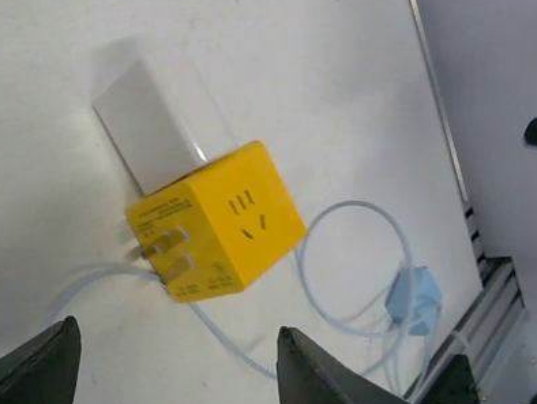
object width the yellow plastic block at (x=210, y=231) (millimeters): 80
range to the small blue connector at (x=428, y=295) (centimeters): 45.2
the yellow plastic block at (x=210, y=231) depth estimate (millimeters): 249
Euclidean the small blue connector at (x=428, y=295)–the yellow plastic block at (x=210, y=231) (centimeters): 28.1
